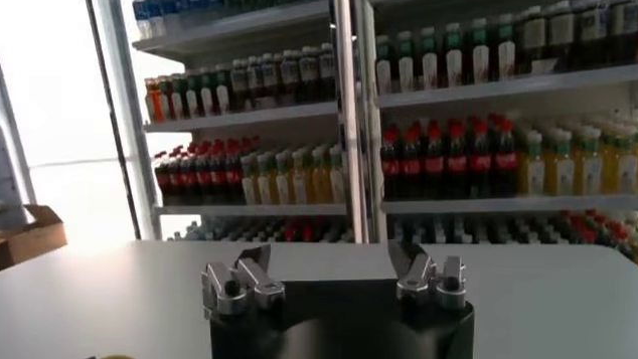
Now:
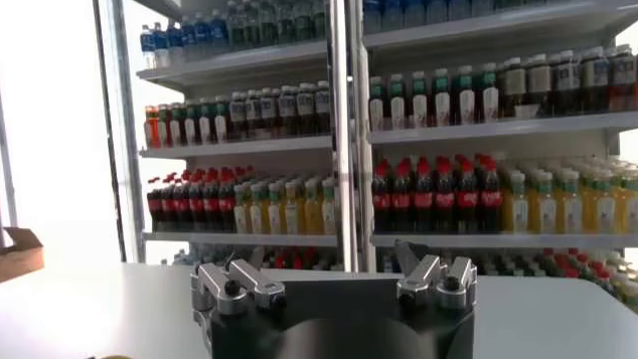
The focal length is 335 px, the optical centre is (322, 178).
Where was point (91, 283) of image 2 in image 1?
[103, 261]
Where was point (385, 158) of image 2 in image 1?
[394, 122]
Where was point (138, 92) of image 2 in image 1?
[137, 64]
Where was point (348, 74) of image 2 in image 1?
[353, 34]
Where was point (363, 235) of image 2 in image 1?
[373, 202]
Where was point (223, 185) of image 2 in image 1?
[230, 157]
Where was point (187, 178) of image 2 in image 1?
[193, 151]
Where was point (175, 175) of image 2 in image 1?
[181, 148]
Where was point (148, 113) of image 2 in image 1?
[148, 85]
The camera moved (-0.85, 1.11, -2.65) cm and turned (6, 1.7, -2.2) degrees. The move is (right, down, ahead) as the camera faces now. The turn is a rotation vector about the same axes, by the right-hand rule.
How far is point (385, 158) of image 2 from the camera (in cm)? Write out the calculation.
In image 1: (394, 122)
Lens distortion: small
With the camera's turn undone = (394, 122) rotated by (-6, -1.7, 2.2) degrees = (384, 160)
Parallax in y = 160 - 158 = 2 px, too small to triangulate
Estimated depth ≈ 144.1 cm
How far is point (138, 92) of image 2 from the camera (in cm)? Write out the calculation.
In image 1: (137, 64)
Lens distortion: small
With the camera's turn undone = (137, 64) rotated by (-6, -1.7, 2.2) degrees = (134, 93)
Parallax in x = 134 - 138 = -4 px, too small to triangulate
Estimated depth ≈ 216.1 cm
